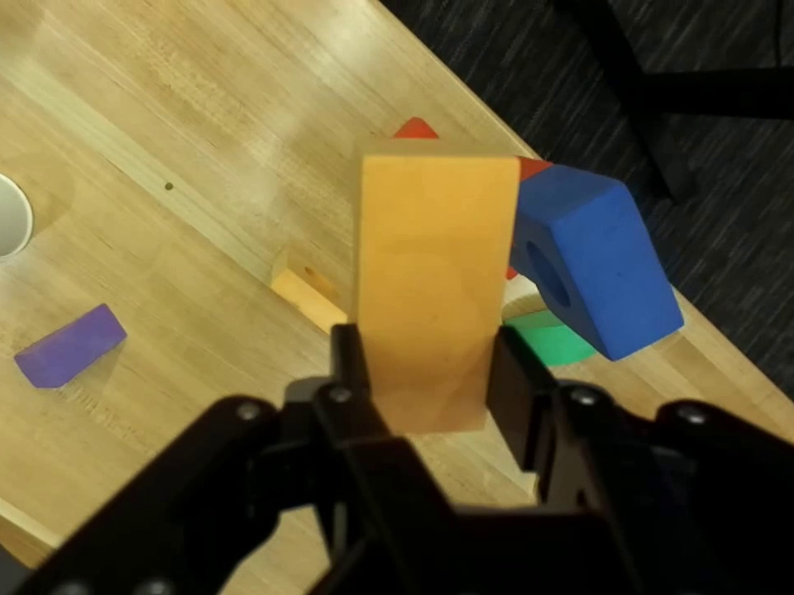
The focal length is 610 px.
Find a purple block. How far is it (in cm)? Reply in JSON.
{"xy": [56, 358], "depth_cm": 53.0}
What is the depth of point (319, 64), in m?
0.486
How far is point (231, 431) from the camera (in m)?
0.110
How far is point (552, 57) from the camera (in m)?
1.405
